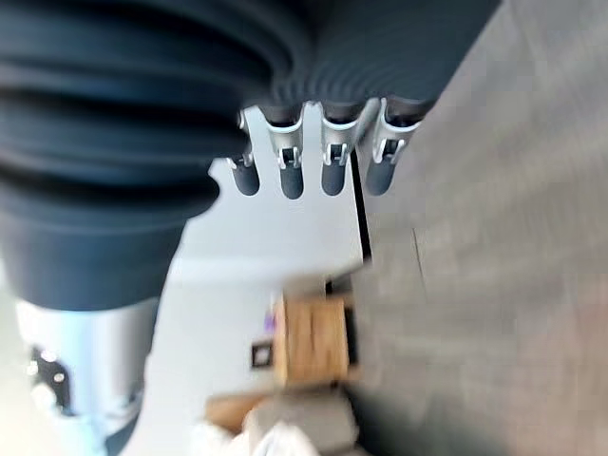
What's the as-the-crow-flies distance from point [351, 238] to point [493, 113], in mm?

Roughly 647 mm in a straight line.

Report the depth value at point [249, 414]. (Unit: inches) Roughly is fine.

51 in, roughly.

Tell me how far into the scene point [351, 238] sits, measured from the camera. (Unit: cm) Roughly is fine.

126 cm or so.

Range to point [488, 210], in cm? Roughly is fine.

Estimated at 76 cm.

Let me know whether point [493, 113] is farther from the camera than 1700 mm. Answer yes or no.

No

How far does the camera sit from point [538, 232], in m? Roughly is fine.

It's about 0.65 m away.

